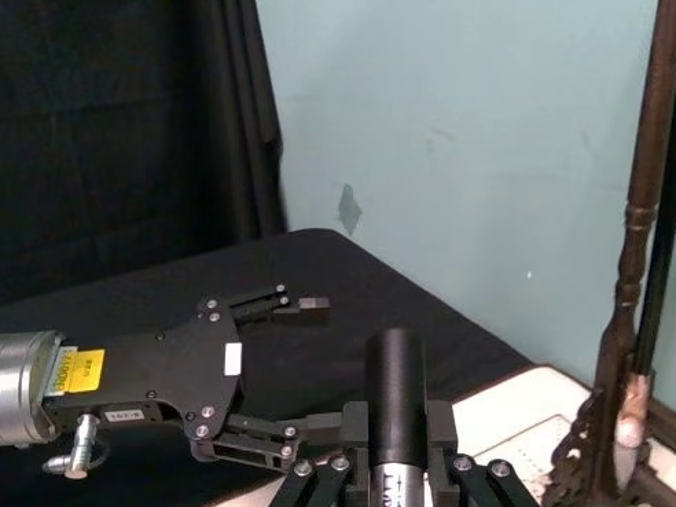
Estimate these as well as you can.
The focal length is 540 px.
(1) Depth ordering question: pixel (165, 362) in front of pixel (84, 6) relative to the camera?
Solution: Yes
(2) Of pixel (384, 114) and pixel (68, 198), which sits deeper in the scene?
Solution: Pixel (68, 198)
(3) I'd like the distance from the camera to pixel (313, 55). I need it in cm.
Solution: 74.1 centimeters
(4) What's the 3D distance pixel (384, 114) to pixel (84, 6)? I need it in cm.
Solution: 47.3 centimeters
